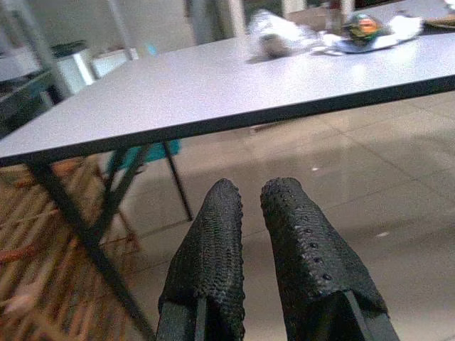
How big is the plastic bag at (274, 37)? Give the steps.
True size: about 11.2 cm
Edges: (248, 28), (303, 49)
Size in pixels = sqrt((303 - 248)^2 + (49 - 28)^2) = 59 px
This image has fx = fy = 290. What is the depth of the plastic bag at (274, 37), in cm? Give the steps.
Distance from the camera = focal length * true size / size in pixels = 290 * 11.2 / 59 = 55.1 cm
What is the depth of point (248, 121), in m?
0.354
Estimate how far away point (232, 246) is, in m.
0.066
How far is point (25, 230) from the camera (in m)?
0.667
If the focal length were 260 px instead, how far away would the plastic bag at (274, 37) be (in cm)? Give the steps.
Distance from the camera = focal length * true size / size in pixels = 260 * 11.2 / 59 = 49.4 cm
